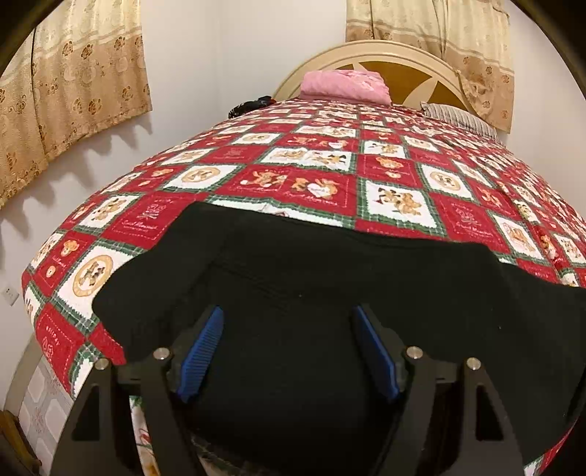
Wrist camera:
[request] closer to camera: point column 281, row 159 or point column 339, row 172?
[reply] point column 339, row 172
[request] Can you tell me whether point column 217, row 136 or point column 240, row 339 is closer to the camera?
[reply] point column 240, row 339
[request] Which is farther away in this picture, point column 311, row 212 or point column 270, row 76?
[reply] point column 270, row 76
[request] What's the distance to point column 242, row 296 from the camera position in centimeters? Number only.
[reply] 12.3
